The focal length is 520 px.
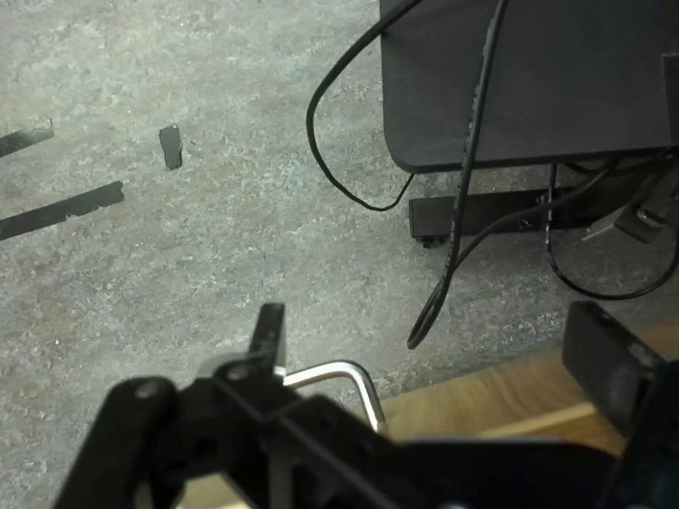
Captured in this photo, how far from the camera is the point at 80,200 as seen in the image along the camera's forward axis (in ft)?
3.886

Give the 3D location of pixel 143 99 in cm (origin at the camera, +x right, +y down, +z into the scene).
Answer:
(-44.9, -35.7, 117.9)

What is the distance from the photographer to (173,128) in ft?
3.801

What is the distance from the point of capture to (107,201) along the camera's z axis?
1.170 metres

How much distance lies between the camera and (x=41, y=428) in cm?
115.5

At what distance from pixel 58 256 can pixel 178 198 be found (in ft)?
1.071

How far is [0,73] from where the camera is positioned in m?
1.274

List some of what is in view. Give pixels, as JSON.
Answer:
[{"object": "bent metal handle", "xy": [334, 367]}]

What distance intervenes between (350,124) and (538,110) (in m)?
0.847

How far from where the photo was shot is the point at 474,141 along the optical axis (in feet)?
0.835

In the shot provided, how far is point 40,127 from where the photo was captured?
48.43 inches

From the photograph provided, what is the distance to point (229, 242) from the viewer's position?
1.099 metres

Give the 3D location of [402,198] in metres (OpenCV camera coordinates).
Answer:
(0.124, -0.112, 1.036)

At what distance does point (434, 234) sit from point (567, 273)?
9.63 inches

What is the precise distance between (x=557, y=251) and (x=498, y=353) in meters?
0.215

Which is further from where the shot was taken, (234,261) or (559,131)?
(234,261)

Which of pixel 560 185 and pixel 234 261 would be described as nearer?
pixel 560 185

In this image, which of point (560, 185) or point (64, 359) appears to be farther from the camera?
point (64, 359)
